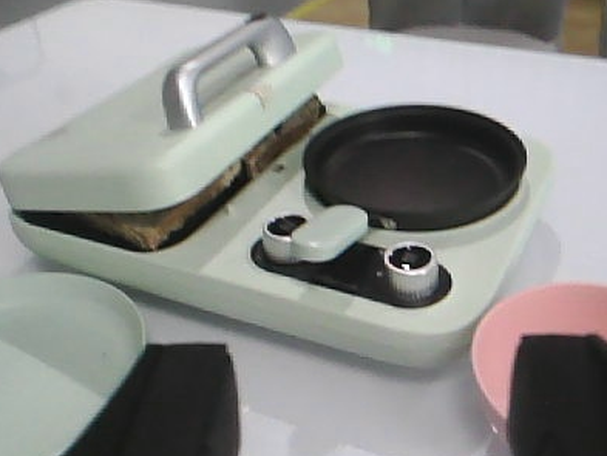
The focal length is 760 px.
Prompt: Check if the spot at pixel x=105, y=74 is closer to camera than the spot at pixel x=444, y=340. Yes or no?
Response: No

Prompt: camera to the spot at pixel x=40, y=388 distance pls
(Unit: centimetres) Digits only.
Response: 48.8

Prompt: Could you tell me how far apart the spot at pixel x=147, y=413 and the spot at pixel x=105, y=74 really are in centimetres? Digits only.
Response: 86.8

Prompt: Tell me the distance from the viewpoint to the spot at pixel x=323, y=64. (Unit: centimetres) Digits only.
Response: 58.8

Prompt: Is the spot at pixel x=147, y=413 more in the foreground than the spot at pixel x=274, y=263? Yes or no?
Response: Yes

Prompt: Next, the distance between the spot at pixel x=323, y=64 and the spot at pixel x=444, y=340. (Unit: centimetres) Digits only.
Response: 25.9

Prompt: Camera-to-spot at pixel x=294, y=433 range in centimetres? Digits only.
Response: 44.8

